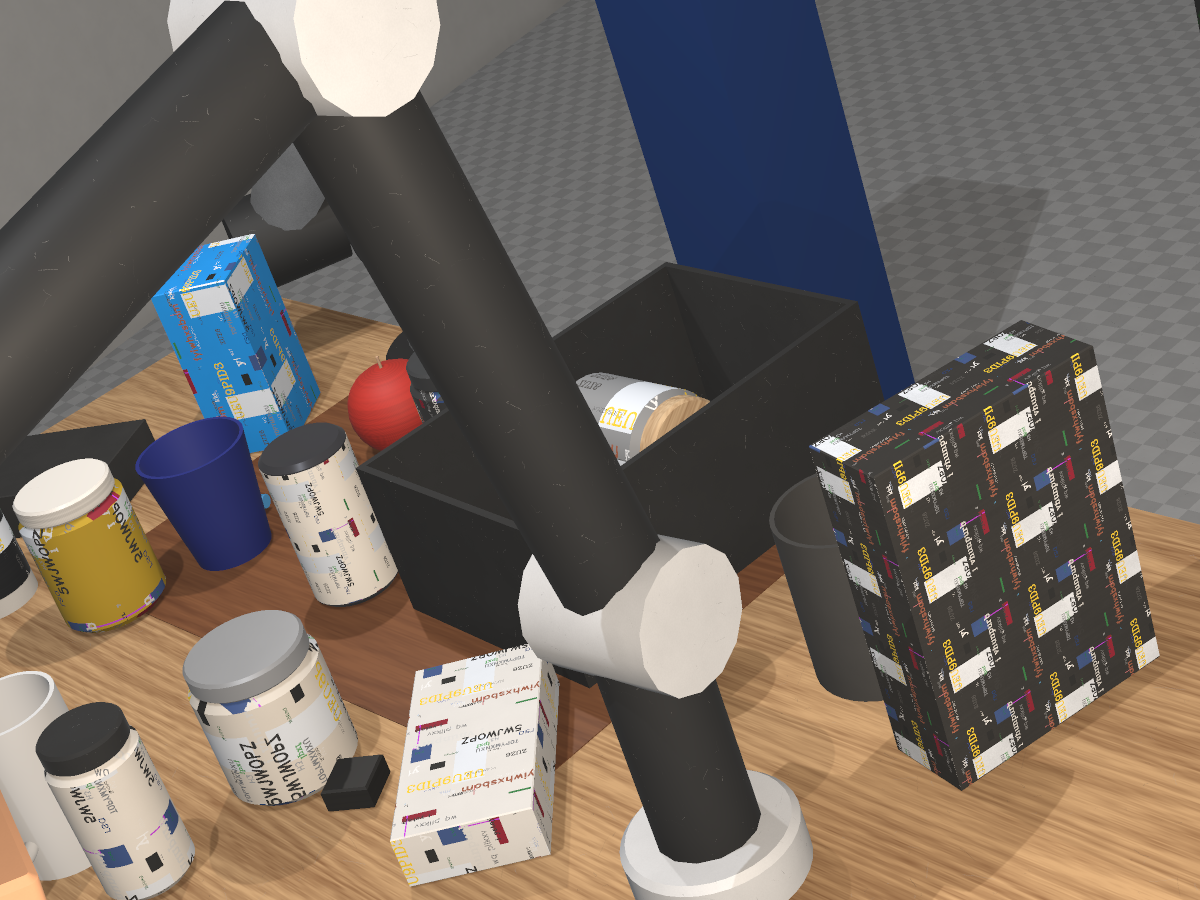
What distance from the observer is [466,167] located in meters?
4.845

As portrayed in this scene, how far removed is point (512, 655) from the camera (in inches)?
54.18

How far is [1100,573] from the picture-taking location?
1.197 meters

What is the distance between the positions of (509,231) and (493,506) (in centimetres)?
293.2

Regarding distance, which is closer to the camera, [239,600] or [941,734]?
[941,734]

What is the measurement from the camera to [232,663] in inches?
53.06

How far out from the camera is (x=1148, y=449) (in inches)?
119.63

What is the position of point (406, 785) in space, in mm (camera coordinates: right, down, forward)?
(-115, 200, 1289)

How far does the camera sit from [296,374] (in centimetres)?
185.4

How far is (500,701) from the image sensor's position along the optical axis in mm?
1336

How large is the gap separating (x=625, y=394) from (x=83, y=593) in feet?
1.492

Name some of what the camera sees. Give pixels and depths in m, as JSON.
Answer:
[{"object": "jar", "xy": [89, 546], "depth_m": 1.602}]

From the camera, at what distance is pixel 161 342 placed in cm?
449.1

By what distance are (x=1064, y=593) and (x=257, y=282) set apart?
0.855 metres

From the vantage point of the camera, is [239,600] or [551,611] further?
[239,600]

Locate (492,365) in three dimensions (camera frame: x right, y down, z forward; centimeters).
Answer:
(-4.9, -3.8, 98.2)

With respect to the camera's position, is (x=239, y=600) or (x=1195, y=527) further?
(x=239, y=600)

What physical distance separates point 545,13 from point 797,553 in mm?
4542
